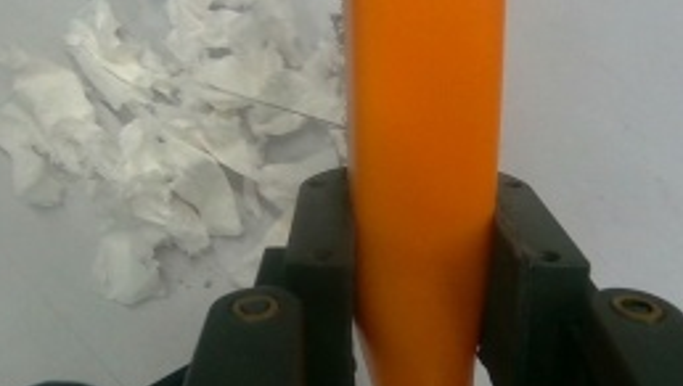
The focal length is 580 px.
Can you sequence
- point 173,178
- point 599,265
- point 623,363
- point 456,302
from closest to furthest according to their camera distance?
point 623,363, point 456,302, point 599,265, point 173,178

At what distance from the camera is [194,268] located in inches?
8.12

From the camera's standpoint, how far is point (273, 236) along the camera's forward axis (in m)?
0.203

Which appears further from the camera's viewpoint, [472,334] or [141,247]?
[141,247]

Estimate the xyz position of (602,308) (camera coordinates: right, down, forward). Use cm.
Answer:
(3.3, 1.4, 7.1)

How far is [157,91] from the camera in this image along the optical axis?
0.725 ft

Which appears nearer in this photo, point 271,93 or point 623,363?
point 623,363

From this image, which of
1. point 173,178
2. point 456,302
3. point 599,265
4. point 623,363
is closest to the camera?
point 623,363

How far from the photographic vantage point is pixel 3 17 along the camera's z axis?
24.0 centimetres

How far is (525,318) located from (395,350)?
2.4 centimetres

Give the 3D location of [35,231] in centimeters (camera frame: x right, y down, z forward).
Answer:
(-11.3, 1.4, 21.5)

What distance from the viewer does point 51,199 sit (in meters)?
0.218

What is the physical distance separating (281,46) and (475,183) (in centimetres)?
15.6

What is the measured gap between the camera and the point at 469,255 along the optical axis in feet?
0.288

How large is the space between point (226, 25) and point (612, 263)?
169 mm

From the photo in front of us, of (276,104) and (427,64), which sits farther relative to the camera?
(276,104)

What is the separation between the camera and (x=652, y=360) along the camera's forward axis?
0.061m

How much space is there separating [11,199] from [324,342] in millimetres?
187

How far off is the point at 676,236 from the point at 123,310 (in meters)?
0.194

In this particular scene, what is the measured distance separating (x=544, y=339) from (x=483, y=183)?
0.078ft

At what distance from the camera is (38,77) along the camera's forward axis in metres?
0.231

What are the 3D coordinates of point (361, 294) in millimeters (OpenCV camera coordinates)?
(3, 16, 93)

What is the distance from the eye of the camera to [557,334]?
0.250 feet
